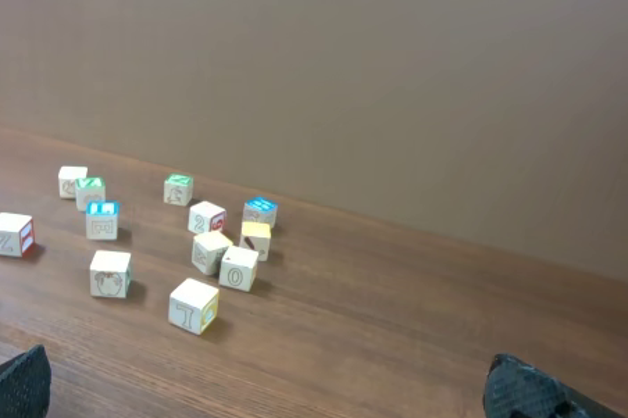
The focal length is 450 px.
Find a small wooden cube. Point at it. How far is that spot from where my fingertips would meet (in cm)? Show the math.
Where the fingertips would meet: at (267, 375), depth ≈ 9.5 cm
Small wooden cube: at (11, 227), depth ≈ 41.7 cm
Ahead = object depth - fingertip depth = 41.7 - 9.5 = 32.2 cm
Right of the fingertips ≈ -23.8 cm
Down from the fingertips ≈ -1.9 cm
Straight-line distance = √(ahead² + right² + down²) = √(32.2² + (-23.8)² + (-1.9)²) = 40.1 cm
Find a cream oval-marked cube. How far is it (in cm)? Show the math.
Pixel: (191, 314)
Opposite edges: (169, 297), (216, 315)
Size in the image = √((216 - 169)² + (315 - 297)²) = 50 px
Actual size ≈ 4.1 cm
Depth = focal length × actual size / size in the image = 450 × 4.1 / 50 = 36.9 cm
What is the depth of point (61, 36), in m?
0.651
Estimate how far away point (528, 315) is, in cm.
45.9
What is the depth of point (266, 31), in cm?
57.1
